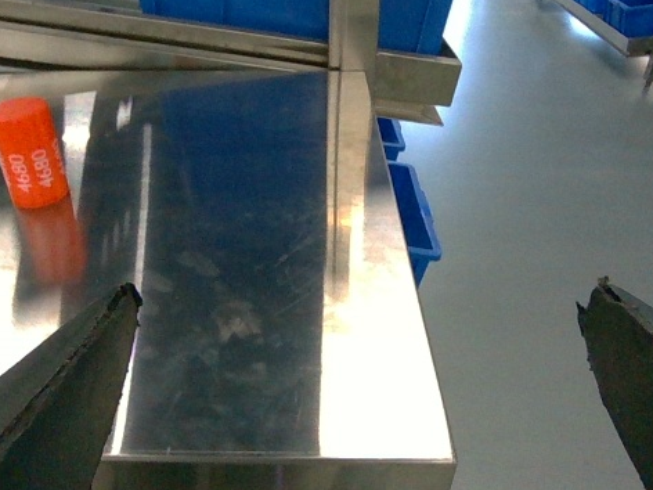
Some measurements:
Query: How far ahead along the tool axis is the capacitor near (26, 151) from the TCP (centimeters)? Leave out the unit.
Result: 30.6
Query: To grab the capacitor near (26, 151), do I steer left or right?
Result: left
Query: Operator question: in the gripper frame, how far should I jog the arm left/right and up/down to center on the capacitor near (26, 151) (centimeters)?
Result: left by 23.6; down by 13.2
